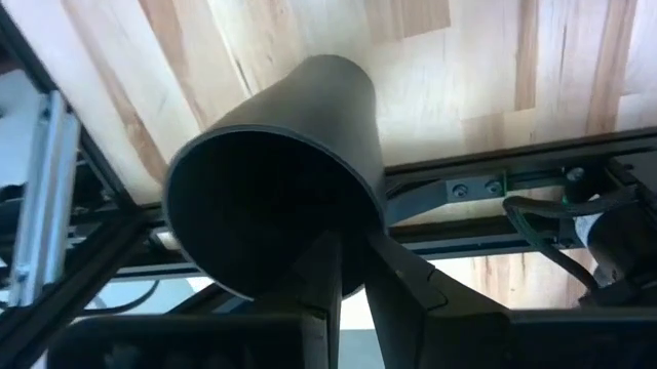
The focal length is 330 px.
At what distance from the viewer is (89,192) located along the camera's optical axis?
0.30 m

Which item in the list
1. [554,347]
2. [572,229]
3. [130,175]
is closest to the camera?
[554,347]

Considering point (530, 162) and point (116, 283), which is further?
point (116, 283)

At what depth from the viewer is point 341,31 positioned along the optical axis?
195 mm

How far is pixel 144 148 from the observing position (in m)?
0.27

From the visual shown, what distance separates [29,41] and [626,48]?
1.222 feet

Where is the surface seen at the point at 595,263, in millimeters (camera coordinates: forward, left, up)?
(245, -199, -60)

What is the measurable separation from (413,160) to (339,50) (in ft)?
0.29

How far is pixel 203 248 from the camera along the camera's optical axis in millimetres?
121

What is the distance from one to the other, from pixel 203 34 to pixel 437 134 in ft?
0.53

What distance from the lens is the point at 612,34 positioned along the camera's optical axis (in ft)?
0.57

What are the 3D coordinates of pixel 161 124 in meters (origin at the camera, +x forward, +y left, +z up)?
(0.251, 0.124, 0.044)

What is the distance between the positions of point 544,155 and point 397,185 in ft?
0.29

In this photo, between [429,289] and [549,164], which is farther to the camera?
[549,164]

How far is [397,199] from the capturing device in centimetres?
20.6

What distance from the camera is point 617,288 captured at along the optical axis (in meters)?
0.15

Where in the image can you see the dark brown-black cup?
(273, 175)

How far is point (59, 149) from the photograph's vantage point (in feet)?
0.80
